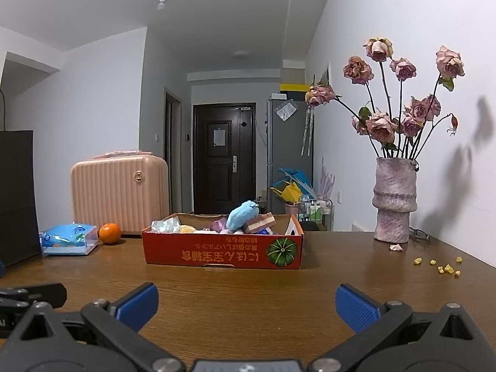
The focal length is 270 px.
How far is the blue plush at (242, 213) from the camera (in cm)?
59.5
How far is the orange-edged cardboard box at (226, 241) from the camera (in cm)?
54.7
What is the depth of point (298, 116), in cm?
308.1
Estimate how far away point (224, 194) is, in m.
5.098
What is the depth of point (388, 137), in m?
0.536
